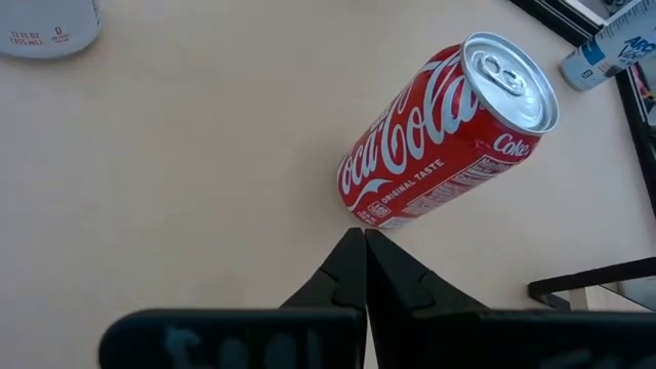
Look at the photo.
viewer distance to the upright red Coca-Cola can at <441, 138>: 5.8in
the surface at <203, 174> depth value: 7.9in
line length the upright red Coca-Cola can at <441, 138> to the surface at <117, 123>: 7.1in
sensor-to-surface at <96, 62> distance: 7.9in
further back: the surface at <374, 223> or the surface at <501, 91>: the surface at <374, 223>
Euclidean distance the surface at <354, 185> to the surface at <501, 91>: 3.9in
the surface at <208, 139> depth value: 8.3in
